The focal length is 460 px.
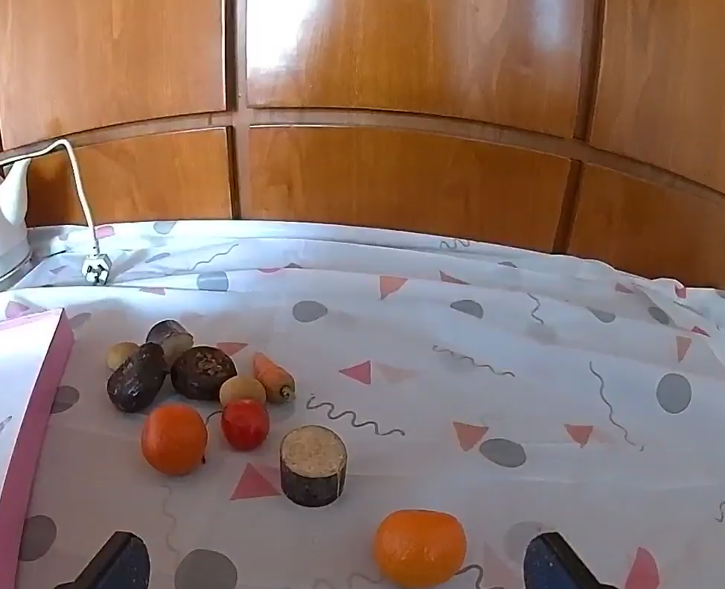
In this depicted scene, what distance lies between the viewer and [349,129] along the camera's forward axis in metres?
0.488

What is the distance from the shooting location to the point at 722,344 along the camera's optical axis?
39.3cm

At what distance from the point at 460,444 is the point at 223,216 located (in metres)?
0.402

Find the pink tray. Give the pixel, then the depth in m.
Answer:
(44, 416), 0.242 m

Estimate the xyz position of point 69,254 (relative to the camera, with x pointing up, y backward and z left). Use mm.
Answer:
(73, -519, 382)

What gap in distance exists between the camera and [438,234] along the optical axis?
0.532 meters

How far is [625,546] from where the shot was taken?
0.649 feet

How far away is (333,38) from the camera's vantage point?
0.441 meters

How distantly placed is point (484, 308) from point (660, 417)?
179mm

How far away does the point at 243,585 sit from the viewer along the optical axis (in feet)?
0.560

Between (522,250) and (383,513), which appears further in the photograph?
(522,250)

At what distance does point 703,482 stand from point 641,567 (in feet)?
0.352

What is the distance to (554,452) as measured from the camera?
10.50 inches

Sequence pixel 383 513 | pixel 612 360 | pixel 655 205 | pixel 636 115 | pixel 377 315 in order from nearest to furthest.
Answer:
pixel 383 513, pixel 612 360, pixel 377 315, pixel 636 115, pixel 655 205

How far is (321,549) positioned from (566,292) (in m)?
0.394

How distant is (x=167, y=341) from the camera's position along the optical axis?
299 mm

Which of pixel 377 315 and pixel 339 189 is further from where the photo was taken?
pixel 339 189

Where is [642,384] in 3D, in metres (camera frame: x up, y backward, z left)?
(-0.057, -0.301, -0.216)
